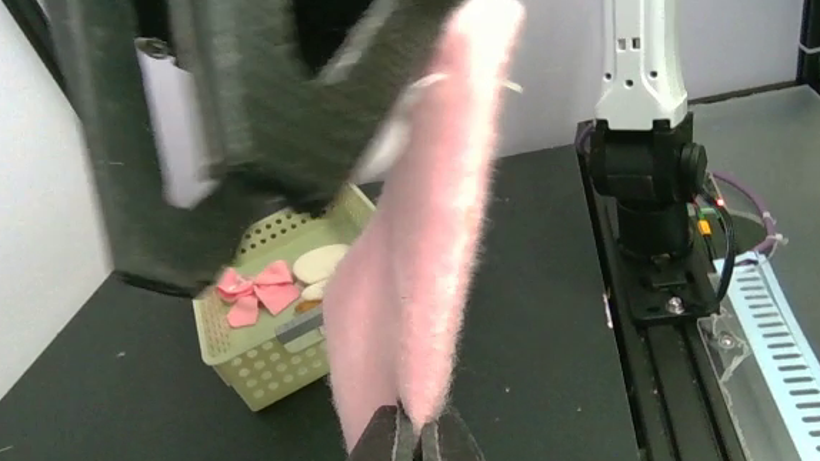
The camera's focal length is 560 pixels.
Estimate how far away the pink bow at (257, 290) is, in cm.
66.6
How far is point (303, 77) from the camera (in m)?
0.067
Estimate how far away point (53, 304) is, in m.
0.790
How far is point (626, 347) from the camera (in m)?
0.470
